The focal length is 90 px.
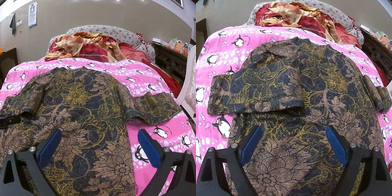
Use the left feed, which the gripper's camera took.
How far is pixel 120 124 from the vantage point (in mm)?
236

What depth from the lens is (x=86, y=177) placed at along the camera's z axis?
136 mm

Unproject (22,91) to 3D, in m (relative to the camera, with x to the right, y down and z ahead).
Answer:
(-0.337, -0.035, 0.310)

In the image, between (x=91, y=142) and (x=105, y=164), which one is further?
(x=91, y=142)

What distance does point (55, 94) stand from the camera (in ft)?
1.068

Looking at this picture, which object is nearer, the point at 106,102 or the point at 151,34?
the point at 106,102

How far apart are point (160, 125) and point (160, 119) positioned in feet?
0.070

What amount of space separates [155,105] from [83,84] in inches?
11.03

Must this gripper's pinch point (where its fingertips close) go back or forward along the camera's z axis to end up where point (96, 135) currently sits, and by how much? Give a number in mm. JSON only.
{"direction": "forward", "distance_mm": 92}

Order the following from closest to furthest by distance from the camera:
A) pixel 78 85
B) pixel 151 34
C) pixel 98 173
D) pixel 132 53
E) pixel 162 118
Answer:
pixel 98 173 < pixel 162 118 < pixel 78 85 < pixel 132 53 < pixel 151 34

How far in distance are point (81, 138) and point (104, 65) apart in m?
0.444

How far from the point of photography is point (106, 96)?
0.330 meters

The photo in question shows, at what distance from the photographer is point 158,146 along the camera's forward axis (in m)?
0.066

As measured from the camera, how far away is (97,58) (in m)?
0.781

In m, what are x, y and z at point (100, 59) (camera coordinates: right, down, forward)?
(0.019, -0.346, 0.782)

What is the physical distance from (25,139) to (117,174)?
0.822 ft

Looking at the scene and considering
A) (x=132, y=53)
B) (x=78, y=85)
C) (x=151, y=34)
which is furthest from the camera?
(x=151, y=34)

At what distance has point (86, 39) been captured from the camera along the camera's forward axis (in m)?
0.770

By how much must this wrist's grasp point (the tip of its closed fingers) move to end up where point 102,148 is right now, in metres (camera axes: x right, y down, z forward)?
(0.006, 0.073, 0.065)

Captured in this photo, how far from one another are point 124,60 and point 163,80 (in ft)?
0.933

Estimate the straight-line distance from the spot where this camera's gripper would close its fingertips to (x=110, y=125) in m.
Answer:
0.122

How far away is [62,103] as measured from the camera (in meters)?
0.296

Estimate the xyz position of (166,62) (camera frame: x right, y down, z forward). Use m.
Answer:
(0.876, -0.470, 0.884)

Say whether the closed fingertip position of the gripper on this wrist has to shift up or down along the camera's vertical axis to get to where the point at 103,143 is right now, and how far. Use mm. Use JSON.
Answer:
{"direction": "down", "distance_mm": 64}

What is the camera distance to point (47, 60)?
1.653 ft

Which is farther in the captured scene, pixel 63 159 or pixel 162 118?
pixel 162 118

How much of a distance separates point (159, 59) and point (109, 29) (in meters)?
0.792
